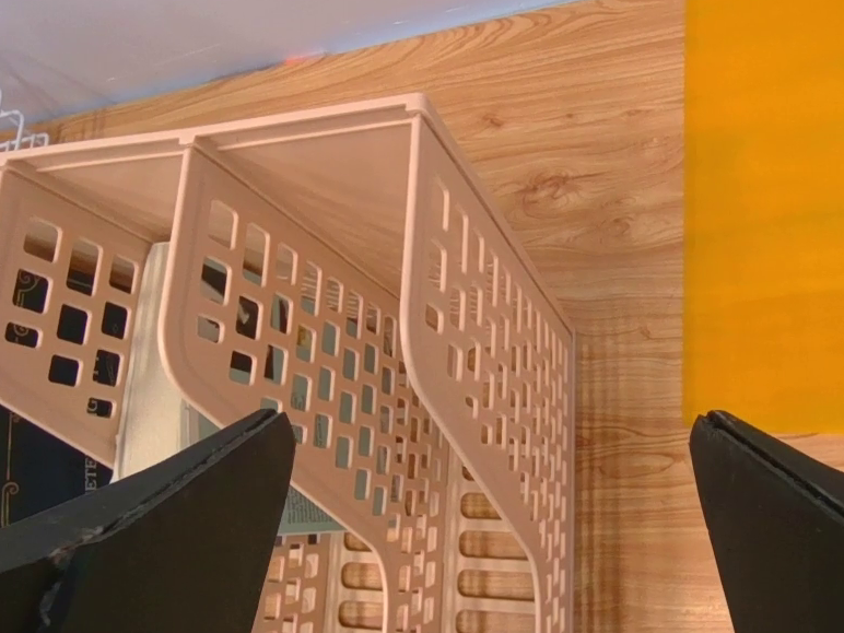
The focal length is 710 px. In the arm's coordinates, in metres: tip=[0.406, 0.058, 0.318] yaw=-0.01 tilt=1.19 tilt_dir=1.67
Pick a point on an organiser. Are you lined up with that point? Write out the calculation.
Organiser: pixel (382, 365)
Going straight down, the gripper lands at: (619, 506)
Gap right in the picture ≈ -0.105 m
Gap up in the picture ≈ 0.065 m
Picture right, in the arm's axes = (cos(yaw), sin(yaw)) = (cos(-0.01), sin(-0.01)) = (1.000, -0.010)
Picture up, in the arm's axes = (-sin(yaw), cos(yaw)) = (0.010, 1.000)
Move = gap right × picture right + gap up × picture up = -0.105 × (1.000, -0.010) + 0.065 × (0.010, 1.000) = (-0.104, 0.066) m
Goal = tip + move = (0.406, 0.058) + (-0.104, 0.066) = (0.302, 0.124) m
Distance to move = √((-0.104)² + 0.066²) = 0.123 m
Lined up (within 0.02 m)? 0.123 ≥ 0.02, so no
